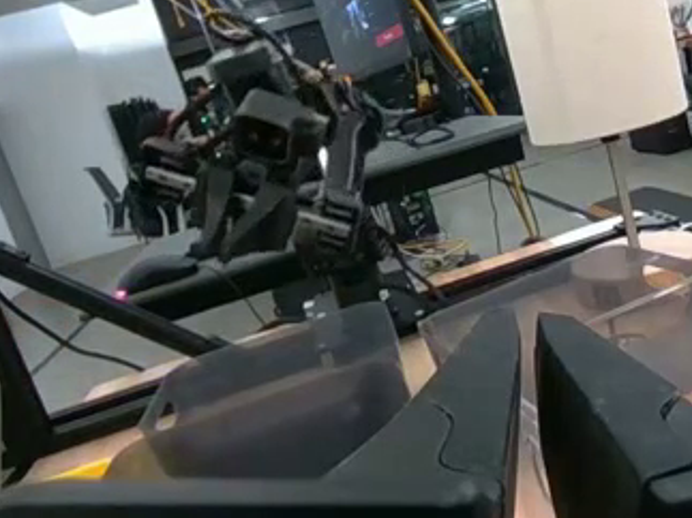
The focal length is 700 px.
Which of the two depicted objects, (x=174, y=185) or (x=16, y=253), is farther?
(x=16, y=253)

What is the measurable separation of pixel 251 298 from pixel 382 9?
0.519 metres

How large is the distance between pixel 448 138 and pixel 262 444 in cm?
88.5

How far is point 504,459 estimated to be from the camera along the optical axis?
6.3 centimetres

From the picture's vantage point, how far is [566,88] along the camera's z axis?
0.612 metres

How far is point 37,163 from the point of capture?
5509 mm

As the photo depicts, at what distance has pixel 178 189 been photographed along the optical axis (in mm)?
596

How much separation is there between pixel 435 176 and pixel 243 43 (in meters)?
0.599

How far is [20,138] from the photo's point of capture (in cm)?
547.9

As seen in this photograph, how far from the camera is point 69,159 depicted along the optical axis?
5.479 meters

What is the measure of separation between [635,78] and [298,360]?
1.257 ft

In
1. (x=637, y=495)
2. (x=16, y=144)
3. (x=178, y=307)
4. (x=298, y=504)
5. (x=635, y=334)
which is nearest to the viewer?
(x=298, y=504)

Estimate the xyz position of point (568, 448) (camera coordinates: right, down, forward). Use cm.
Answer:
(2.8, 2.4, 8.6)

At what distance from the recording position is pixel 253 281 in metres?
1.080

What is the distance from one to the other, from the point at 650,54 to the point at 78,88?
5.362 metres

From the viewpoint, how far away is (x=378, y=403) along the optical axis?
44.4 cm

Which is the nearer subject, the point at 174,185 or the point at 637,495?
the point at 637,495

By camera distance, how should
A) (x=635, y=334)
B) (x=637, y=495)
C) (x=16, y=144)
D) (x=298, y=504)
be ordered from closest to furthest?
(x=298, y=504), (x=637, y=495), (x=635, y=334), (x=16, y=144)

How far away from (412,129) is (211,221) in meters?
0.940

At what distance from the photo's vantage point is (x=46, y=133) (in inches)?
214.62

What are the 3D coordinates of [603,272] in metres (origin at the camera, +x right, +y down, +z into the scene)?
(0.259, 0.015, 0.670)

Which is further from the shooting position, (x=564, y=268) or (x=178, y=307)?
(x=178, y=307)

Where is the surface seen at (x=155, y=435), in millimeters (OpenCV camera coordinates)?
(-107, 101, 433)
